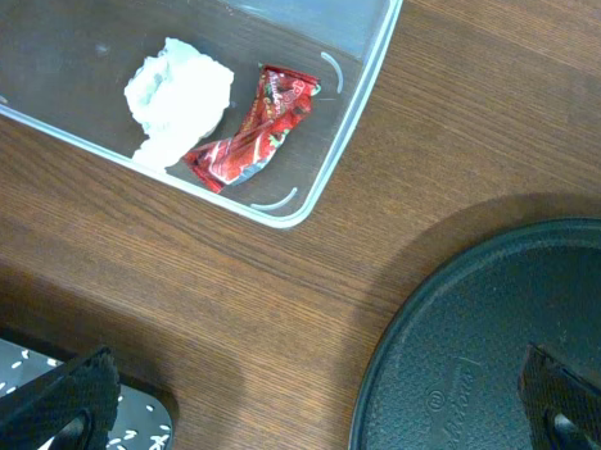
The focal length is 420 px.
shift to point the fingers at the paper wad at x=181, y=96 (inches)	left by 4.1, then up by 0.8
forward distance from the gripper tips along the gripper's axis to the paper wad at x=181, y=96 (inches)	9.6
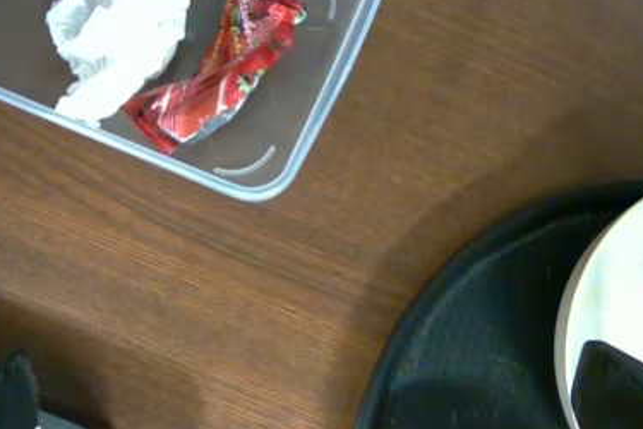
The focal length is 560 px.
shift to point the fingers at the white paper wad at x=117, y=21 (inches)	left by 4.2, then up by 0.6
forward distance from the gripper tips along the gripper's axis to the white paper wad at x=117, y=21 (inches)	9.7
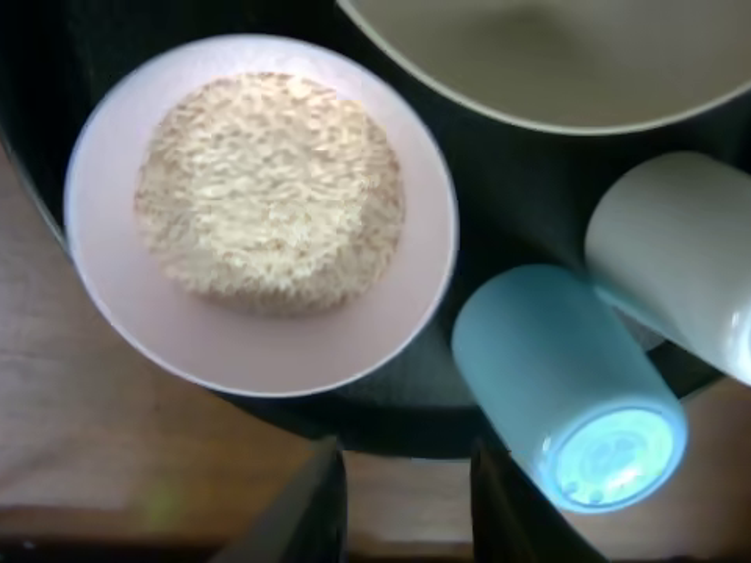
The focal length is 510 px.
forward distance from the gripper tips along the gripper's axis to the blue cup at x=568, y=390 (inches)	2.7
